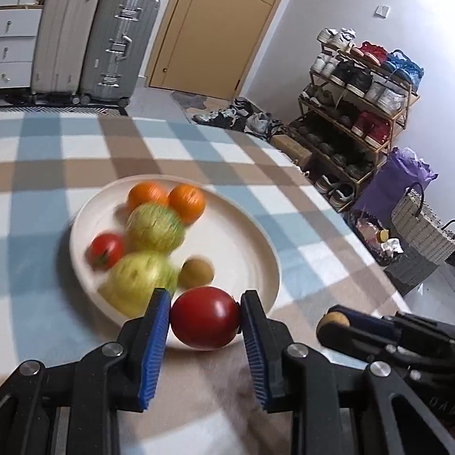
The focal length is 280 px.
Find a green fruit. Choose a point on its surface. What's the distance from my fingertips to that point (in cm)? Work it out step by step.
Where the fingertips would meet: pixel (203, 298), depth ≈ 13.1 cm
Green fruit: pixel (155, 227), depth ≈ 22.8 cm
Forward = object depth − fingertip depth = 22.8 − 13.1 = 9.7 cm
Right of the fingertips ≈ -3.9 cm
Down from the fingertips ≈ -3.2 cm
Straight-line distance = √(forward² + right² + down²) = √(9.7² + (-3.9)² + (-3.2)²) = 10.9 cm
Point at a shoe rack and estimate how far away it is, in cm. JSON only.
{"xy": [399, 119], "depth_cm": 126.5}
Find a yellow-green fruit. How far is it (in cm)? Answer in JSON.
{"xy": [198, 272], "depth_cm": 23.4}
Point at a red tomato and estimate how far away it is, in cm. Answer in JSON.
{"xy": [206, 315], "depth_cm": 11.3}
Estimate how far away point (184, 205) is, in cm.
28.6
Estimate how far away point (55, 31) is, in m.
1.082
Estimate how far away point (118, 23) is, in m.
1.210
